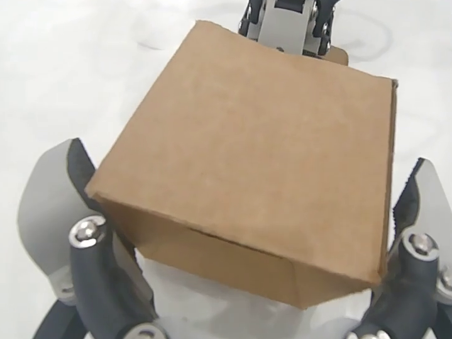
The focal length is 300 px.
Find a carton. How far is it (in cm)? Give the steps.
Pixel: (253, 163)
Edge pixels: (127, 123), (389, 205)
Size in pixels = sqrt((389 - 127)^2 + (205 - 123)^2) = 275 px
Real size ≈ 8.1 cm
Depth = focal length * real size / size in pixels = 300 * 8.1 / 275 = 8.8 cm
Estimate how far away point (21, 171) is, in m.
0.158
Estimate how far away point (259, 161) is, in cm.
8.7
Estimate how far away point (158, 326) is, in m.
0.063
